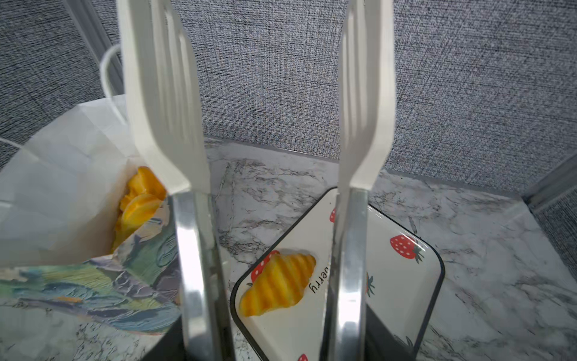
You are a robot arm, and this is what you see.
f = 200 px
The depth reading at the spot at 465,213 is 488 millimetres.
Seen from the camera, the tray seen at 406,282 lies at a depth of 380 millimetres.
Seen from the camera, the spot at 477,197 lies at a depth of 519 millimetres.
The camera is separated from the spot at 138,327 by 242 millimetres.
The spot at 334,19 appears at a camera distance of 413 millimetres.
